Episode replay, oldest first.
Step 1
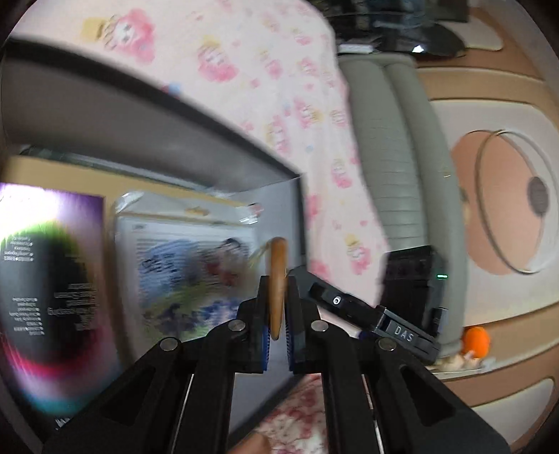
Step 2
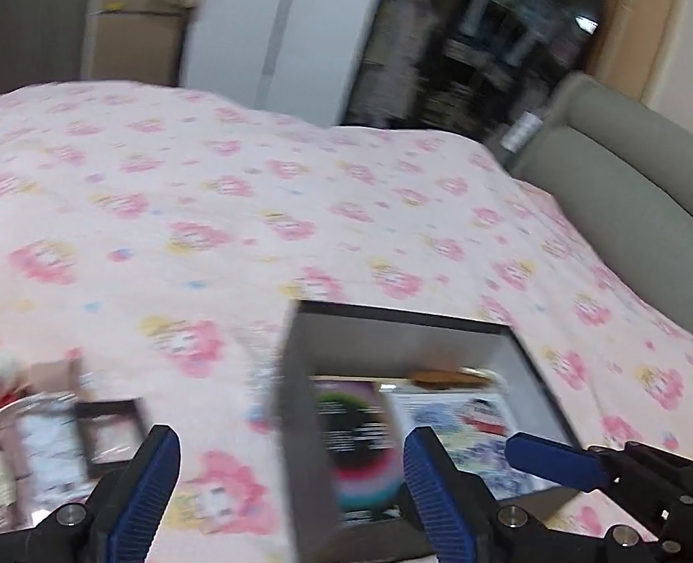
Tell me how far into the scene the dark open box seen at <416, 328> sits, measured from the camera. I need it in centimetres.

47

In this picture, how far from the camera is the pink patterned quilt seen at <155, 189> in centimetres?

67

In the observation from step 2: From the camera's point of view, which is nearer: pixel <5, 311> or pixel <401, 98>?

pixel <5, 311>

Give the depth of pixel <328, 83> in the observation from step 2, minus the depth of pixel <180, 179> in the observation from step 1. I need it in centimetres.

165

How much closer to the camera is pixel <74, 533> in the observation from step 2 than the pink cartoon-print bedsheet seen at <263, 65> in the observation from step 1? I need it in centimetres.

30

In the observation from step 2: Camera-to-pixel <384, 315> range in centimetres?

45

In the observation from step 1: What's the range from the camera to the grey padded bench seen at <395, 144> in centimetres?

84

